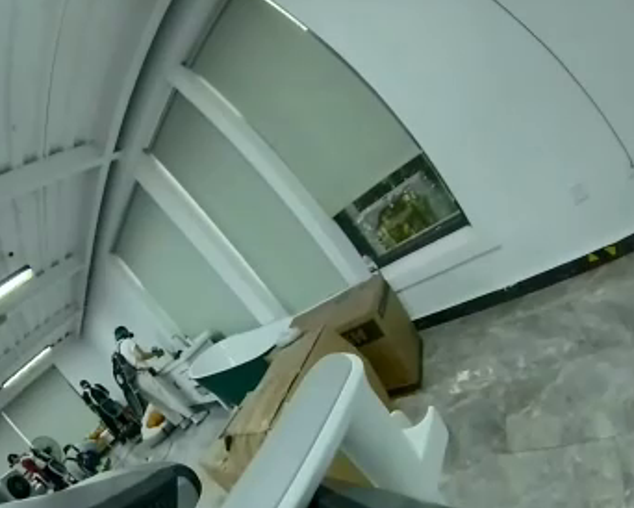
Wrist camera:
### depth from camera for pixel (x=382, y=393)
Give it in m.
Estimated at 1.13m.

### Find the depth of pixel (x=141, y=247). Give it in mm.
2886mm from the camera.

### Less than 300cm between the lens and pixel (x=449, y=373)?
Yes.

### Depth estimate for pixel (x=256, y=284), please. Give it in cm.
241cm from the camera.

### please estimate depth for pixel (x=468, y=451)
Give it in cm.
91cm.

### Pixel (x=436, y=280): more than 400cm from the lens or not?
No.

